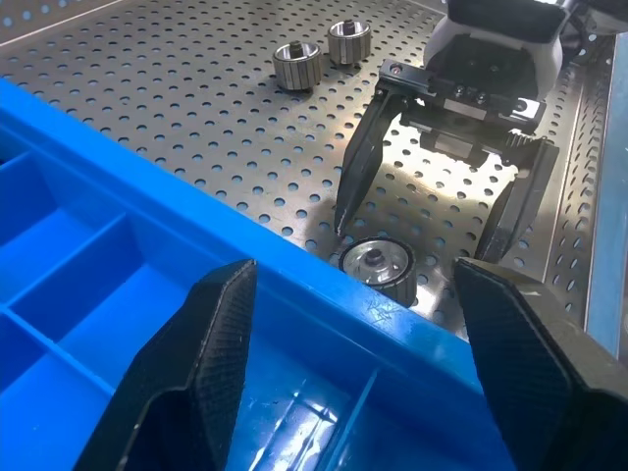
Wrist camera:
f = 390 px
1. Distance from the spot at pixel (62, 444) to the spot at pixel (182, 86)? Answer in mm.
233 millimeters
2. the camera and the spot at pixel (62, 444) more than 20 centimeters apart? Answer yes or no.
no
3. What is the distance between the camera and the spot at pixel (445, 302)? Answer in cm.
18.8 centimeters
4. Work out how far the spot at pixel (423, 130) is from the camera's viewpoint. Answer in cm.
20.7 centimeters
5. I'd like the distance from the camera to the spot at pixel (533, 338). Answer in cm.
6.7 centimeters
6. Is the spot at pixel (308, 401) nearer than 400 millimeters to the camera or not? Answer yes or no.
yes
